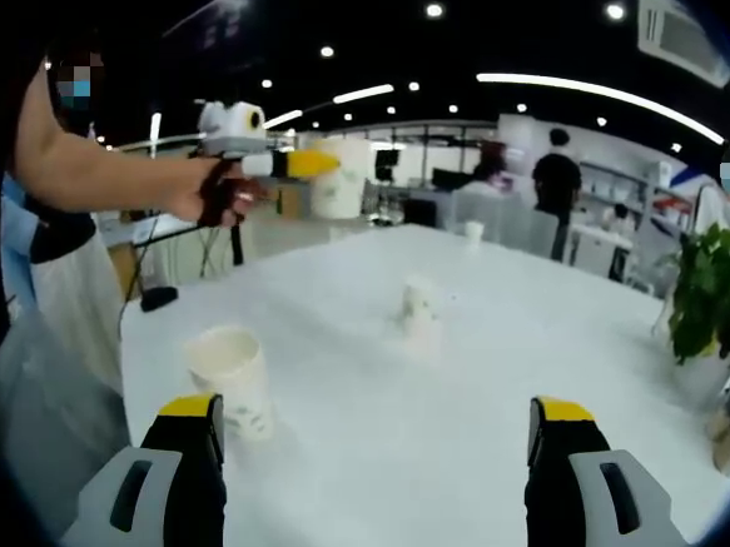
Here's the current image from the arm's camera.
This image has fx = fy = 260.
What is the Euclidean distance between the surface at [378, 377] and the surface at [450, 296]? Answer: 29.3 centimetres
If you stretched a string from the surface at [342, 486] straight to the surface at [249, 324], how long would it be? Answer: 31.4 centimetres
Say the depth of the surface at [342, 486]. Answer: 17.7 centimetres
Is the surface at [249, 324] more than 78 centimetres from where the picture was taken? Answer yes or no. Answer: no
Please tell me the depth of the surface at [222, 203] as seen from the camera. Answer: 28.2 centimetres
